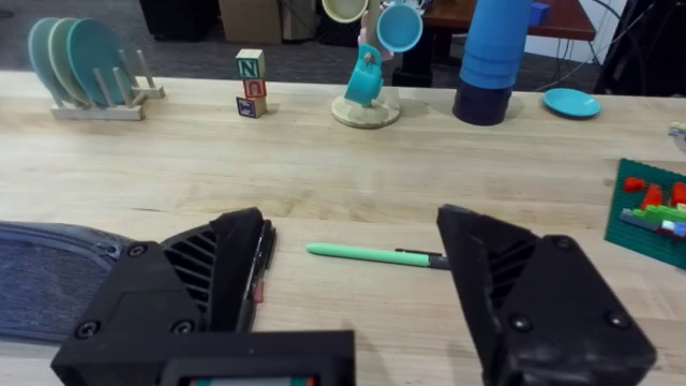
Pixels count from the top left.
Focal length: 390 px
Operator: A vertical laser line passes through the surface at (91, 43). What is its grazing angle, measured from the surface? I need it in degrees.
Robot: 12°
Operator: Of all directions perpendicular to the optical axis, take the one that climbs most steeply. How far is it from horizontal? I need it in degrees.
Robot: 49°
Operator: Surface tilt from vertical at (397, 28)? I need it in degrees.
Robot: 6°
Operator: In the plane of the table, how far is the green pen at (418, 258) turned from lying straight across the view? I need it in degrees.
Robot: 8°
